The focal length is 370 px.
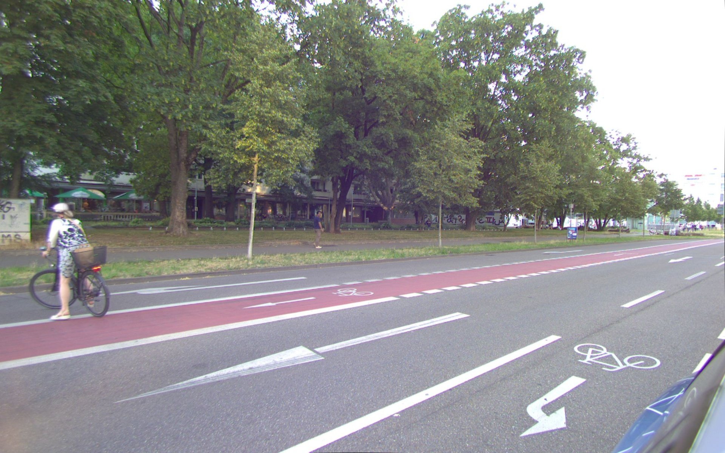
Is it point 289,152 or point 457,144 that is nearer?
point 289,152

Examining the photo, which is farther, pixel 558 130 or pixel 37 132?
pixel 558 130

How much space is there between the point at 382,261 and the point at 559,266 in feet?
20.2

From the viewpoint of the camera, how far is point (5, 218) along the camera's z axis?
12.5m

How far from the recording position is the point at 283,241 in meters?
19.1

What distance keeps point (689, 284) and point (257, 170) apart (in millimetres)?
13115

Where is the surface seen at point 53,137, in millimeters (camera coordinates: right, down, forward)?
(-8909, -2404, 10996)

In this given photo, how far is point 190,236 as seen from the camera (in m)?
17.3

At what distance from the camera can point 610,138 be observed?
51.7 meters

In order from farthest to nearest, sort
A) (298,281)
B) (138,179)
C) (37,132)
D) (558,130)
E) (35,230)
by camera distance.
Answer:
1. (558,130)
2. (138,179)
3. (35,230)
4. (37,132)
5. (298,281)

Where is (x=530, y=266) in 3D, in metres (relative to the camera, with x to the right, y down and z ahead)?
(5.93, 1.47, 12.88)

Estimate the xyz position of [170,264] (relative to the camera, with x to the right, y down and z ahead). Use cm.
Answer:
(-551, 120, 1104)

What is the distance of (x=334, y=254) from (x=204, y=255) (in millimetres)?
4802

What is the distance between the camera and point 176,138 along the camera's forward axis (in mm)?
18080

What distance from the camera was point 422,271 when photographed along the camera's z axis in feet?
37.5

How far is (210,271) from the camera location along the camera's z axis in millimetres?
10150

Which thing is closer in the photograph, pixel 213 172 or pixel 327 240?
pixel 213 172

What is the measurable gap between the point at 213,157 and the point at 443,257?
32.1 ft

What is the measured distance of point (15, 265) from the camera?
9687mm

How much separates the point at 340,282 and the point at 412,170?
1056 cm

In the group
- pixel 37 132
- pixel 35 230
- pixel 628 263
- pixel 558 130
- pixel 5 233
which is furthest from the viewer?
pixel 558 130

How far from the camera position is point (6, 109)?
33.1 ft

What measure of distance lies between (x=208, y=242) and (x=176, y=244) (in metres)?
1.34
